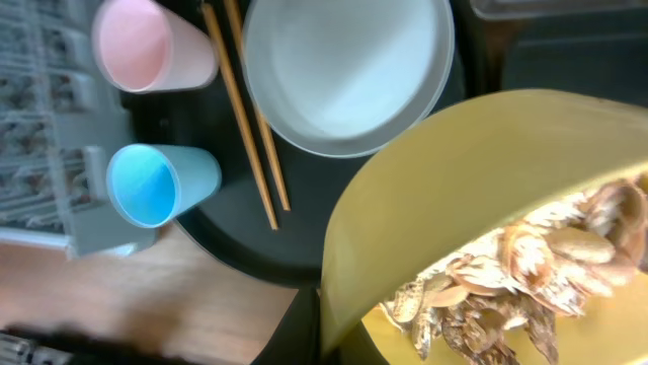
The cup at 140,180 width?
2.8 in
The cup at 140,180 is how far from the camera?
12.9 in
